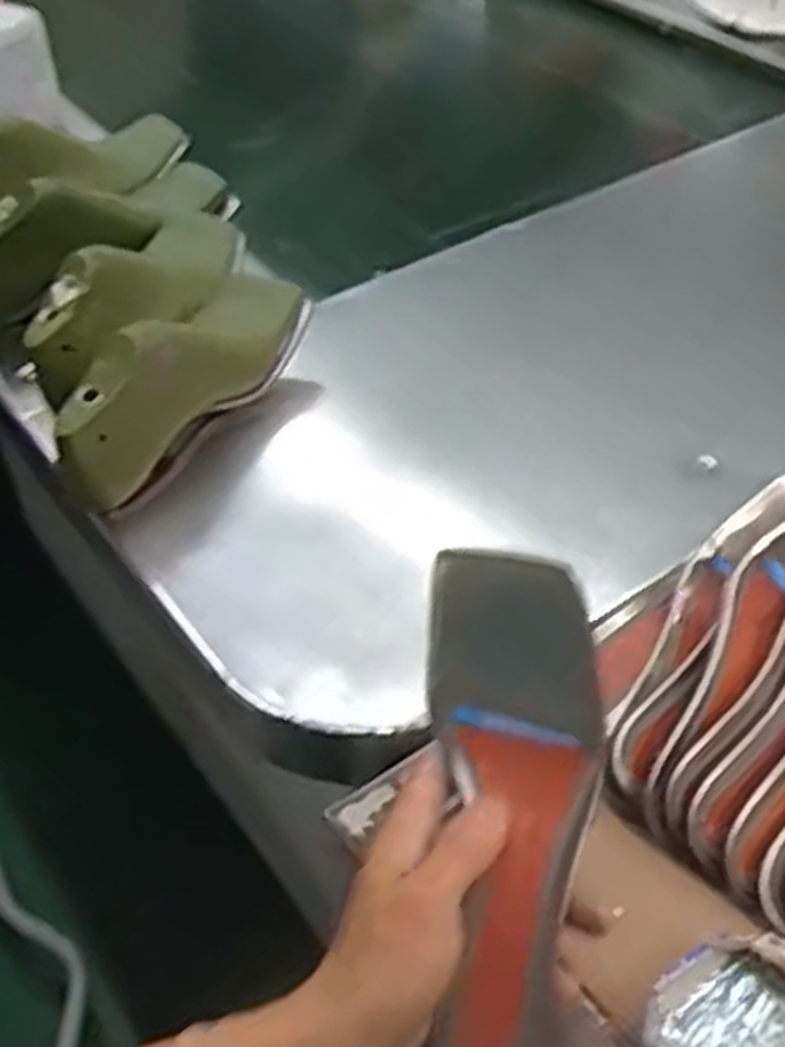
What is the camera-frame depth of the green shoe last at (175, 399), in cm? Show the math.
Opposite edges: (68, 482), (294, 285)
True size parallel to the image plane ≈ 20.7 cm
Apparent size = √((294 − 68)² + (482 − 285)²) = 300 px
Focal length ≈ 1090 px
Distance = focal length × true size ÷ apparent size = 1090 × 20.7 ÷ 300 = 75.2 cm
